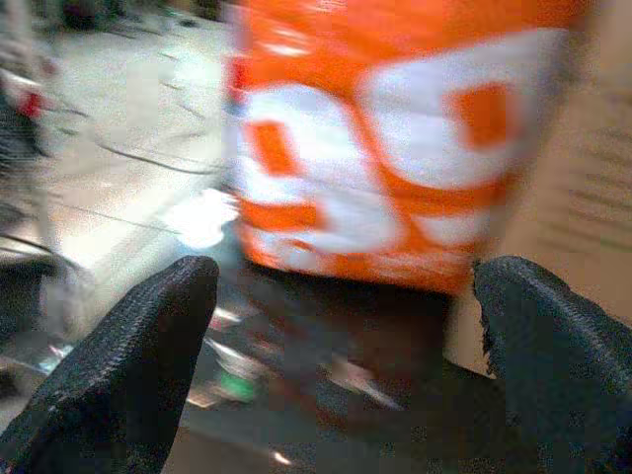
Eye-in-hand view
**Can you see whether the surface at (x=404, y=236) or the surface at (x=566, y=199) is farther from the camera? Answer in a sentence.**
From the camera's viewpoint, the farther of the surface at (x=404, y=236) and the surface at (x=566, y=199) is the surface at (x=404, y=236).

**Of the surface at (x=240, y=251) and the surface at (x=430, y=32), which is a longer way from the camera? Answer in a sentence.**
Depth comparison of the surface at (x=240, y=251) and the surface at (x=430, y=32): the farther is the surface at (x=240, y=251).

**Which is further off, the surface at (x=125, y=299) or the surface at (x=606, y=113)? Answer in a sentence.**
From the camera's viewpoint, the farther of the surface at (x=125, y=299) and the surface at (x=606, y=113) is the surface at (x=606, y=113).

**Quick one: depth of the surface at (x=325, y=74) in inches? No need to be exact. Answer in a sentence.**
Measured from the camera, the surface at (x=325, y=74) is 13 inches away.

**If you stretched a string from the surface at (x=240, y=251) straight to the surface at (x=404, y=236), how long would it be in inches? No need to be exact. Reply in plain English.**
Straight-line distance, the surface at (x=240, y=251) to the surface at (x=404, y=236): 8 inches.

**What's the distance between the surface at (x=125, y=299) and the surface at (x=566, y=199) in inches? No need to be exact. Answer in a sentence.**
In the real scene, the surface at (x=125, y=299) and the surface at (x=566, y=199) are separated by 11 inches, point to point.

